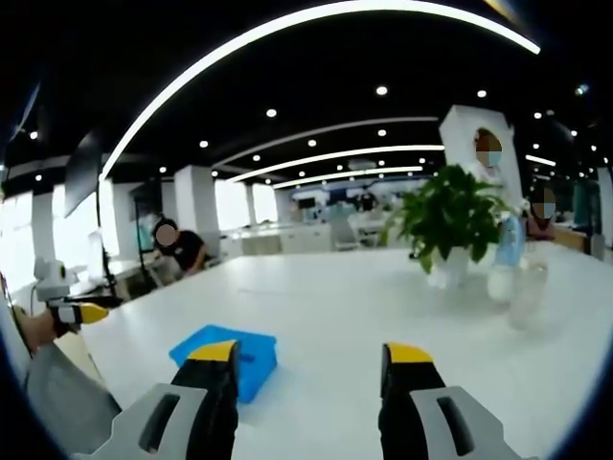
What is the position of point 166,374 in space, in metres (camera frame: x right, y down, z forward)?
(-0.270, 0.244, 0.252)

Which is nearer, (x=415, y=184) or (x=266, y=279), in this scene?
(x=266, y=279)

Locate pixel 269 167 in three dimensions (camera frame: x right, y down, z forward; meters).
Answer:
(-0.967, -1.913, 4.658)

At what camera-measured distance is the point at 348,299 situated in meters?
0.547

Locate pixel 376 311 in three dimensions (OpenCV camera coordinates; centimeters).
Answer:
(16.4, 16.2, 45.3)

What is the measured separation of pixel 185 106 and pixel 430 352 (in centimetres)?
331.1

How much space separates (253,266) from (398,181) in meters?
4.671

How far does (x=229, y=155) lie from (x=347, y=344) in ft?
14.626

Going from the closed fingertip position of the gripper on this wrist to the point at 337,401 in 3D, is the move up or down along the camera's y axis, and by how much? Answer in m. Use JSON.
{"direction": "down", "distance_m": 0.152}

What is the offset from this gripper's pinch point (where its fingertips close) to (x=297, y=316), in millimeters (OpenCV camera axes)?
(-33, 118, 361)

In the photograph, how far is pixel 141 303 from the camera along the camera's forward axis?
0.597m

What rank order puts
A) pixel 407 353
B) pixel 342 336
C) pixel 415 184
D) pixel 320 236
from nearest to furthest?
pixel 407 353
pixel 342 336
pixel 320 236
pixel 415 184

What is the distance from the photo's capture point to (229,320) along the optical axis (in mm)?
484

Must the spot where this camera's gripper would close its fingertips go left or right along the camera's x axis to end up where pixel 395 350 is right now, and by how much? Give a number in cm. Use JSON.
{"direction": "right", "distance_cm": 4.0}

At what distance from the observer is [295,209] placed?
494.7 cm

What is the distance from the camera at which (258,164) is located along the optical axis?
15.465 feet

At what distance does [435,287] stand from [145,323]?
0.893m

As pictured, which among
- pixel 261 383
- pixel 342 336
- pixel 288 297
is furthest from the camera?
pixel 288 297

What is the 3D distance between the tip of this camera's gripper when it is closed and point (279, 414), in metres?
0.184

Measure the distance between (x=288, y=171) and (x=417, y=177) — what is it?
10.746 ft

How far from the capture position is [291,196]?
16.796 ft

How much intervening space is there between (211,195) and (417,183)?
192.47 inches

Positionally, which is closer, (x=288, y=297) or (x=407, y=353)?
(x=407, y=353)

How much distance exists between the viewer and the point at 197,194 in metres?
3.590

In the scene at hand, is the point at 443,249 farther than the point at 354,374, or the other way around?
the point at 443,249

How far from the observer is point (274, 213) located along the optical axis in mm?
5210

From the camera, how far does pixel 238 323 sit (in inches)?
18.40
